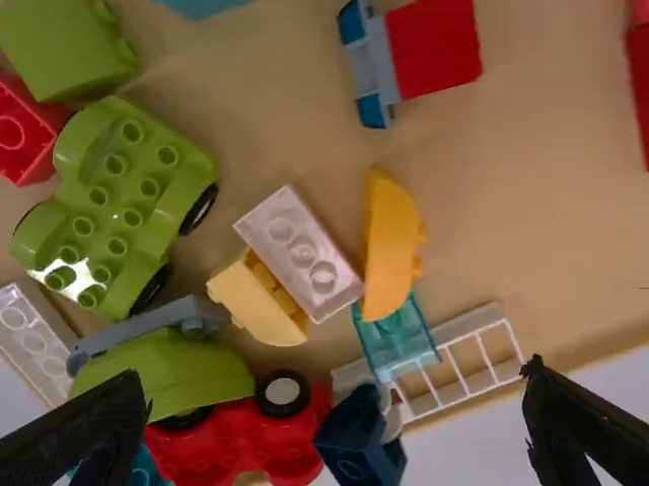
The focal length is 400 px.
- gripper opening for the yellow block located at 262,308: 26 mm
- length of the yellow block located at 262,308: 46 mm
